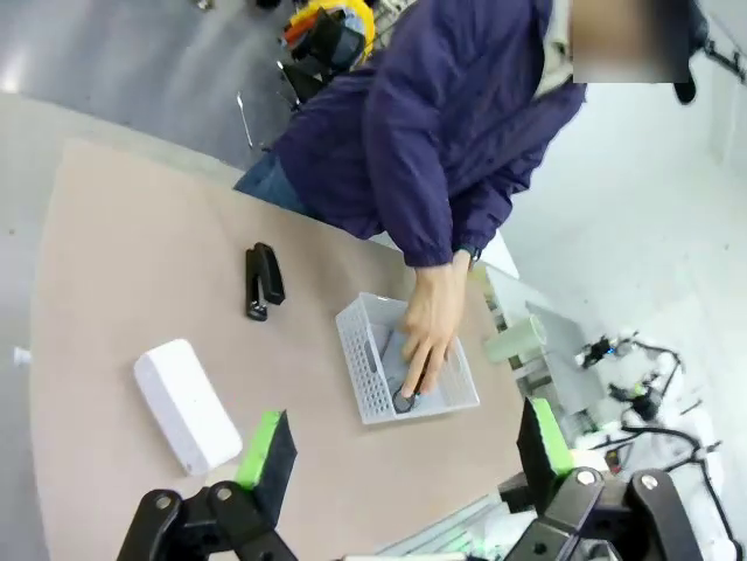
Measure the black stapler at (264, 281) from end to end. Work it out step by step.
Actual size: about 11.4 cm
Opposite edges: (264, 244), (264, 320)
Size in the image = 320 - 244 = 76 px
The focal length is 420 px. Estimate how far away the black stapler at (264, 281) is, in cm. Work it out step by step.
Depth = focal length * actual size / size in the image = 420 * 11.4 / 76 = 63.0 cm
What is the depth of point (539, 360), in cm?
192.7
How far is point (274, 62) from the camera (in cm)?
294.2
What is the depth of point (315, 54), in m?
2.380
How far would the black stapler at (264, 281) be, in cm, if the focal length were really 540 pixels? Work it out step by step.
Depth = focal length * actual size / size in the image = 540 * 11.4 / 76 = 81.0 cm
